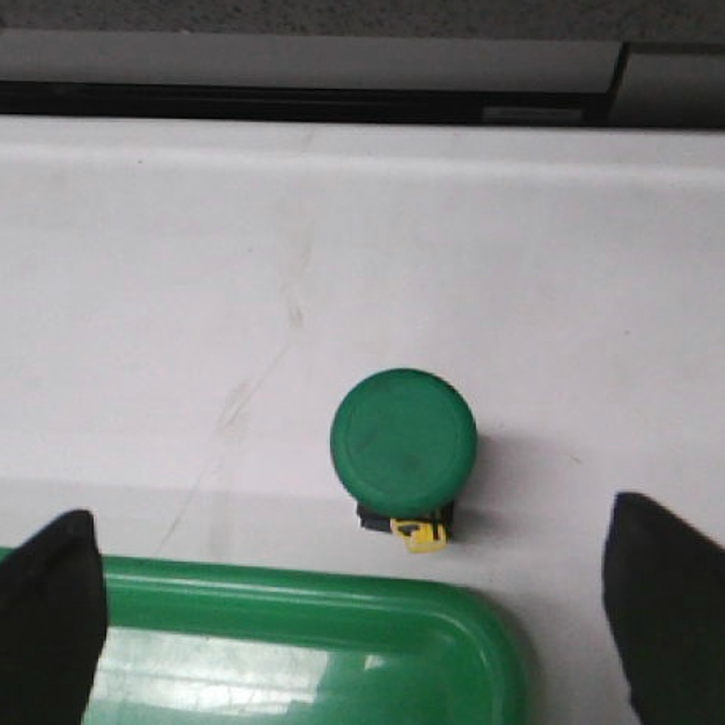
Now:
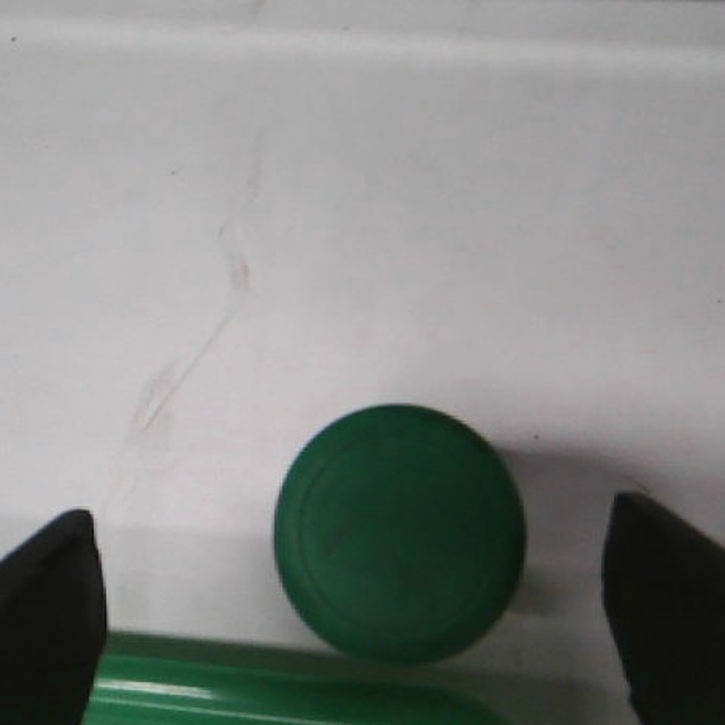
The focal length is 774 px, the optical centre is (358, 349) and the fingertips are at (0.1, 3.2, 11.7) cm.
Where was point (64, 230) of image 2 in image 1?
[172, 290]
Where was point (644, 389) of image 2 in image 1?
[575, 392]
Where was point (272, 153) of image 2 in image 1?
[318, 237]
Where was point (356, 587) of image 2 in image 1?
[378, 467]
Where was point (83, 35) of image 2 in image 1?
[187, 159]
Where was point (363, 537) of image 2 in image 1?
[382, 441]
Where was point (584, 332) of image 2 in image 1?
[532, 353]
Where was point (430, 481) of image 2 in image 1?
[421, 408]
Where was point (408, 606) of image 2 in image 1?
[410, 478]
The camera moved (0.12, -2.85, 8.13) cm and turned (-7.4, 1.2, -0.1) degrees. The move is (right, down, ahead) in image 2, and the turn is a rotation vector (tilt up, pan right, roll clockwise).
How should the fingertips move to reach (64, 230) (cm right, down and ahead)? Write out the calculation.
Match in image 1: (172, 290)
Lens distortion: small
Corrected for the turn = (172, 290) rotated by (7.4, -1.2, 0.1) degrees = (151, 187)
Disparity in x = 151 − 64 = 87 px
Pixels from centre = 151 − 358 = -207 px
Depth = (focal length × move right − pixels from centre × move ahead) / disparity = (774 × 0.12 − (-207) × 8.13) / 87 = (92.88 − (-1682.91)) / 87 = 1775.79 / 87 = 20.4 cm
Right of the camera = (x − centre x) × depth / focal length = (64 − 358) × 20.4 / 774 = -7.7 cm
Down from the camera = (y − centre y) × depth / focal length = (230 − 349) × 20.4 / 774 = -3.1 cm
From the fingertips = (right, down, depth) − fingertips = (-7.7, -3.1, 20.4) − (0.1, 3.2, 11.7) = (-7.8, -6.3, 8.7) cm
Is that point where the fingertips would close? no
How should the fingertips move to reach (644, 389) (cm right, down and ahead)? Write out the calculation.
Match in image 1: (575, 392)
Lens distortion: small
Corrected for the turn = (575, 392) rotated by (7.4, -1.2, 0.1) degrees = (558, 292)
Disparity in y = 292 − 389 = -97 px
Pixels from centre = 292 − 349 = -57 px
Depth = (focal length × move down − pixels from centre × move ahead) / disparity = (774 × (-2.85) − (-57) × 8.13) / (-97) = (-2205.9 − (-463.41)) / (-97) = -1742.49 / (-97) = 18.0 cm
Right of the camera = (x − centre x) × depth / focal length = (644 − 358) × 18.0 / 774 = 6.7 cm
Down from the camera = (y − centre y) × depth / focal length = (389 − 349) × 18.0 / 774 = 0.9 cm
From the fingertips = (right, down, depth) − fingertips = (6.7, 0.9, 18.0) − (0.1, 3.2, 11.7) = (6.6, -2.3, 6.3) cm
Is that point where the fingertips would close? no
